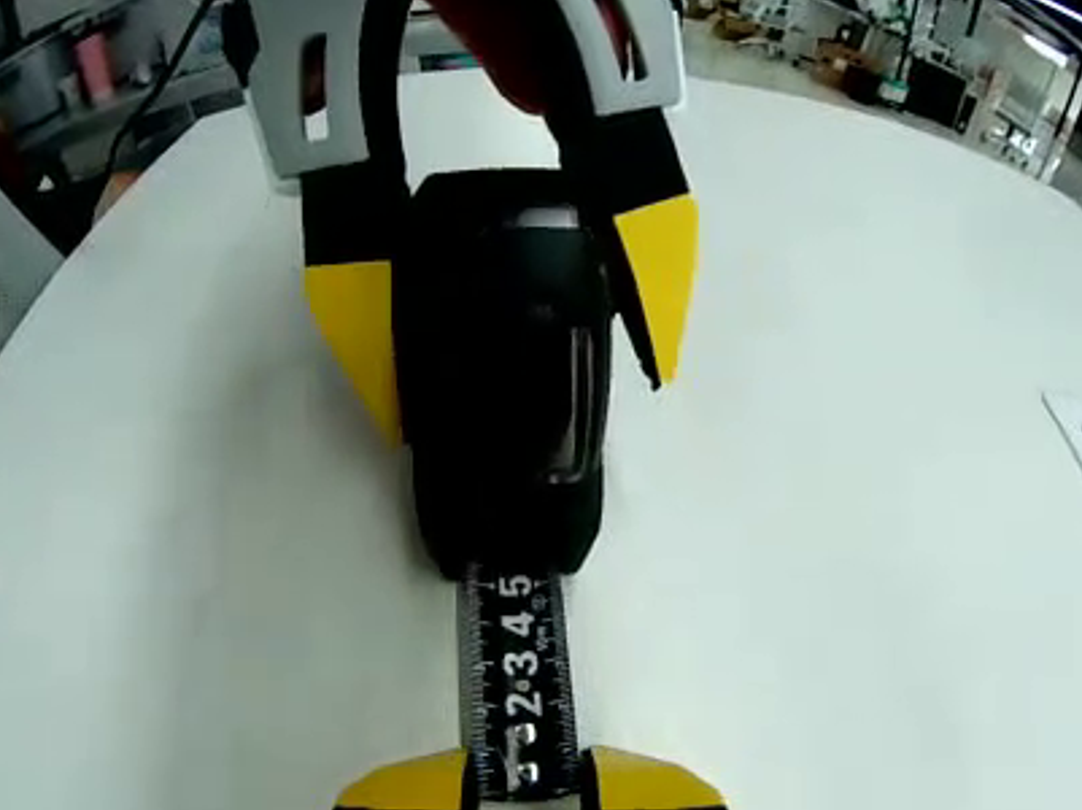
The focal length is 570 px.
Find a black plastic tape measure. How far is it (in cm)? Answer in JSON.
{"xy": [516, 681], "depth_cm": 12.3}
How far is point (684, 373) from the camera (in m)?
0.201
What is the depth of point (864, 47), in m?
2.976
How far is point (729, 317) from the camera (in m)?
0.223
